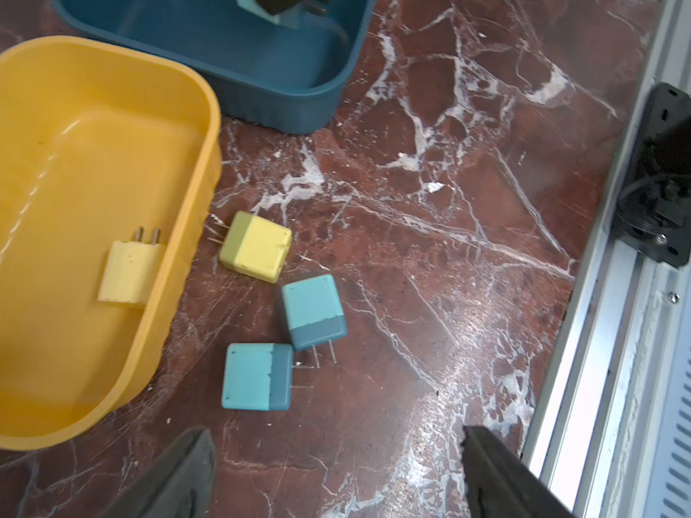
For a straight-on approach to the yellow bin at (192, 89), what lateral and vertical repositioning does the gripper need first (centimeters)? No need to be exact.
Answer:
left by 11 cm / up by 8 cm
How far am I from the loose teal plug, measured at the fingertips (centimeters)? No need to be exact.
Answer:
approx. 15 cm
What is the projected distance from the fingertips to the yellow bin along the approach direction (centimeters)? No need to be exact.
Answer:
approx. 22 cm
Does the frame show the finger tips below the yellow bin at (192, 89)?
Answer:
yes
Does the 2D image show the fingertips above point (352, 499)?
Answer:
yes
